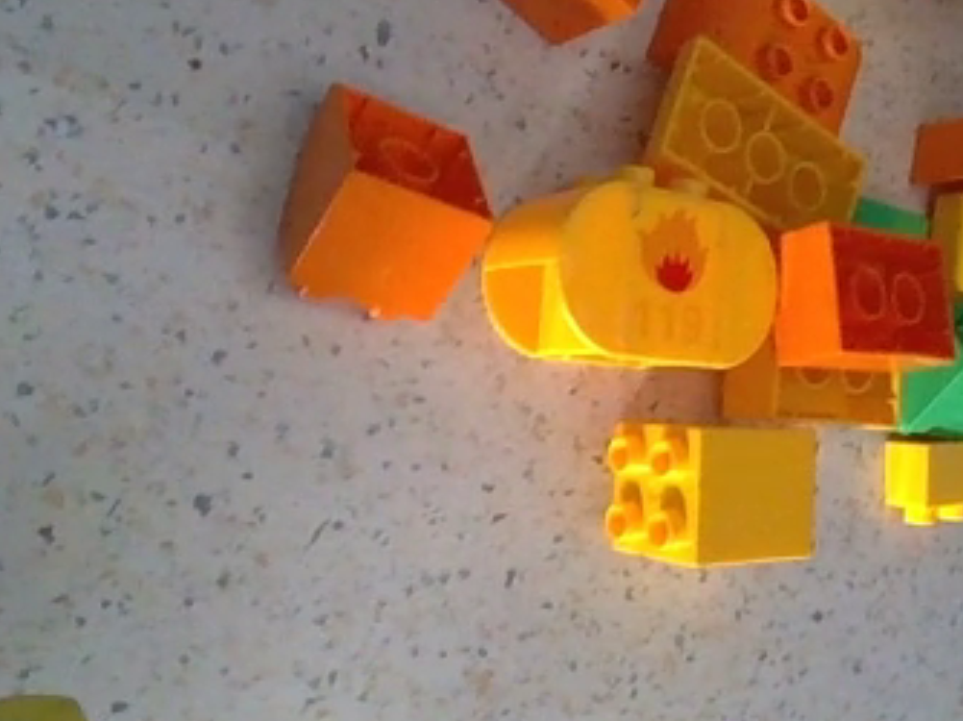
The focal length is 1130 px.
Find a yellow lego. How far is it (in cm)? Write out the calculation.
Position in the image: (704, 494)
Endpoints: (612, 494), (814, 494)
Size in pixels = 814 - 612 = 202 px
Actual size ~ 4.9 cm
Depth = focal length * actual size / size in pixels = 1130 * 4.9 / 202 = 27.4 cm
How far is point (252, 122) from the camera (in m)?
0.22
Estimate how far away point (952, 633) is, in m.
0.36
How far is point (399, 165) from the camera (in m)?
0.23
